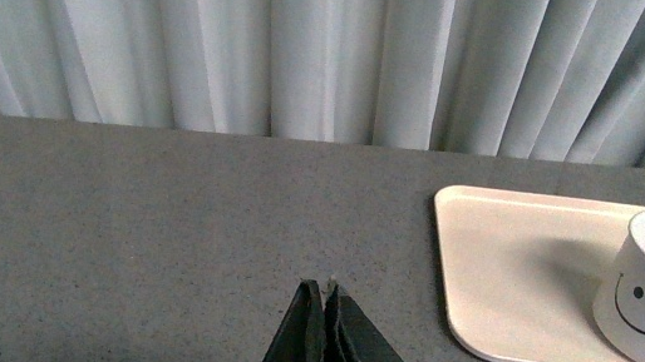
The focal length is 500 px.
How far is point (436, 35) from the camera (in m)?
0.527
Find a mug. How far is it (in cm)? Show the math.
Position in the image: (634, 299)
Endpoints: (633, 217), (633, 360)
Size in pixels = 360 - 217 = 143 px
Actual size: about 10.0 cm
Distance from the camera = focal length * actual size / size in pixels = 500 * 10.0 / 143 = 35.0 cm
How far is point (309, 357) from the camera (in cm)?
7.5
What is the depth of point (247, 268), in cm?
43.5
